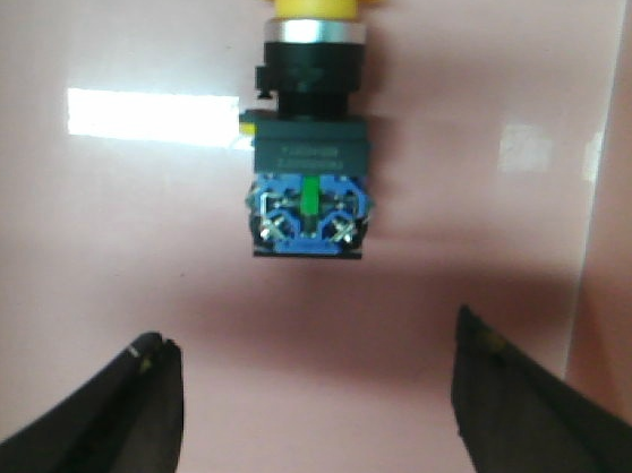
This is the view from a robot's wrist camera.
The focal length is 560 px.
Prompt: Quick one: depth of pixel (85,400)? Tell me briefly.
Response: The estimated depth of pixel (85,400) from the camera is 3.4 inches.

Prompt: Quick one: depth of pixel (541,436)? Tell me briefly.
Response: The estimated depth of pixel (541,436) from the camera is 3.1 inches.

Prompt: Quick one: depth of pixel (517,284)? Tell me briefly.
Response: The estimated depth of pixel (517,284) from the camera is 8.3 inches.

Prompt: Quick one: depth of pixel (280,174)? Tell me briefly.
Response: The estimated depth of pixel (280,174) from the camera is 6.3 inches.

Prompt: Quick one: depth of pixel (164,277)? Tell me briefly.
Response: The estimated depth of pixel (164,277) from the camera is 8.0 inches.

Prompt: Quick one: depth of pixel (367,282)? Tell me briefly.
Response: The estimated depth of pixel (367,282) from the camera is 8.3 inches.

